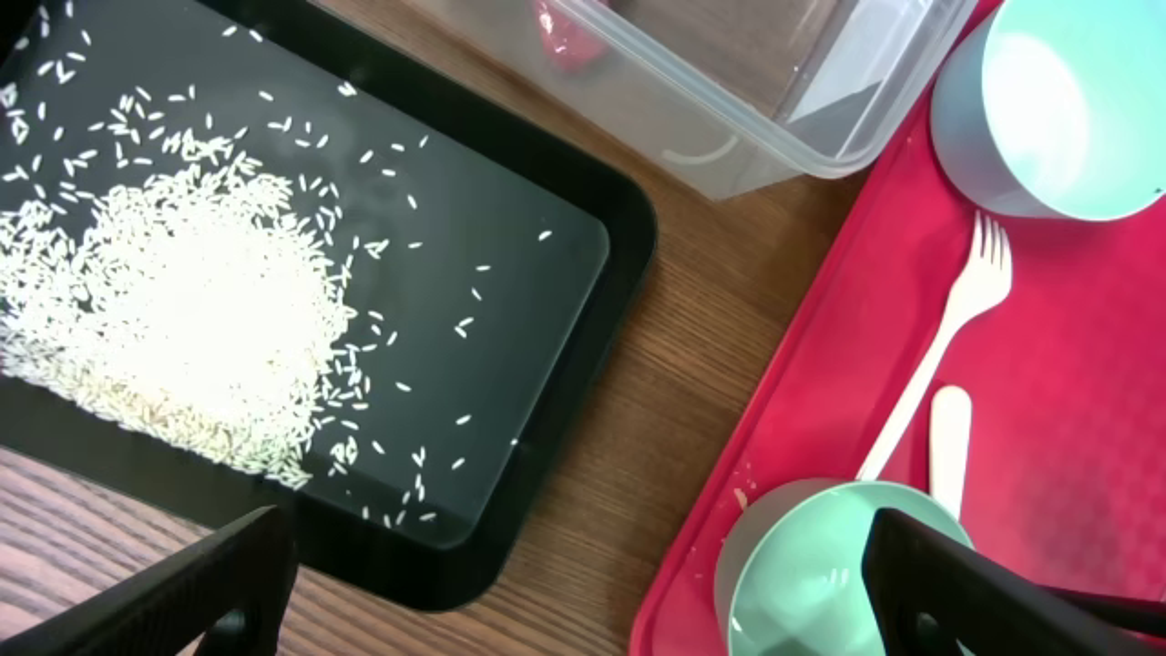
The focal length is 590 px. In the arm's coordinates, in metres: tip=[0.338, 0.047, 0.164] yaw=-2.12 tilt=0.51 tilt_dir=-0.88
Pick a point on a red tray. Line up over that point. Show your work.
Red tray: at (1053, 361)
Spot straight below the gripper: (513, 412)
Offset right in the image ≈ 0.293 m
Offset up in the image ≈ 0.023 m
Image right, in the arm's axes = (cos(yaw), sin(yaw)) = (cos(-2.12), sin(-2.12)) = (-0.522, -0.853)
Image up, in the arm's axes = (-sin(yaw), cos(yaw)) = (0.853, -0.522)
Move = offset right * image right + offset up * image up = 0.293 * (-0.522, -0.853) + 0.023 * (0.853, -0.522) = (-0.133, -0.262) m
Goal = tip + move = (0.338, 0.047) + (-0.133, -0.262) = (0.205, -0.215) m
Distance to move = sqrt((-0.133)^2 + (-0.262)^2) = 0.294 m
Lined up to begin with (within 0.02 m)? 0.294 >= 0.02, so no
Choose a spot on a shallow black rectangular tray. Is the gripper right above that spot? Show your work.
Shallow black rectangular tray: at (430, 574)
Spot straight below the gripper: (513, 412)
Offset right in the image ≈ -0.034 m
Offset up in the image ≈ -0.065 m
Image right, in the arm's axes = (cos(yaw), sin(yaw)) = (cos(-2.12), sin(-2.12)) = (-0.522, -0.853)
Image up, in the arm's axes = (-sin(yaw), cos(yaw)) = (0.853, -0.522)
Move = offset right * image right + offset up * image up = -0.034 * (-0.522, -0.853) + (-0.065) * (0.853, -0.522) = (-0.038, 0.063) m
Goal = tip + move = (0.338, 0.047) + (-0.038, 0.063) = (0.300, 0.110) m
Distance to move = sqrt((-0.038)^2 + 0.063^2) = 0.074 m
Lined up (within 0.02 m)? 0.074 >= 0.02, so no
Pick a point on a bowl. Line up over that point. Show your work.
Bowl: at (791, 600)
Spot straight below the gripper: (513, 412)
Offset right in the image ≈ 0.136 m
Offset up in the image ≈ -0.094 m
Image right, in the arm's axes = (cos(yaw), sin(yaw)) = (cos(-2.12), sin(-2.12)) = (-0.522, -0.853)
Image up, in the arm's axes = (-sin(yaw), cos(yaw)) = (0.853, -0.522)
Move = offset right * image right + offset up * image up = 0.136 * (-0.522, -0.853) + (-0.094) * (0.853, -0.522) = (-0.151, -0.067) m
Goal = tip + move = (0.338, 0.047) + (-0.151, -0.067) = (0.187, -0.020) m
Distance to move = sqrt((-0.151)^2 + (-0.067)^2) = 0.165 m
Lined up to begin with (within 0.02 m)? 0.165 >= 0.02, so no
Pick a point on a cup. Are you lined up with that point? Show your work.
Cup: at (1050, 90)
Spot straight below the gripper: (513, 412)
Offset right in the image ≈ 0.284 m
Offset up in the image ≈ 0.169 m
Image right, in the arm's axes = (cos(yaw), sin(yaw)) = (cos(-2.12), sin(-2.12)) = (-0.522, -0.853)
Image up, in the arm's axes = (-sin(yaw), cos(yaw)) = (0.853, -0.522)
Move = offset right * image right + offset up * image up = 0.284 * (-0.522, -0.853) + 0.169 * (0.853, -0.522) = (-0.004, -0.330) m
Goal = tip + move = (0.338, 0.047) + (-0.004, -0.330) = (0.334, -0.283) m
Distance to move = sqrt((-0.004)^2 + (-0.330)^2) = 0.330 m
Lined up (within 0.02 m)? 0.330 >= 0.02, so no
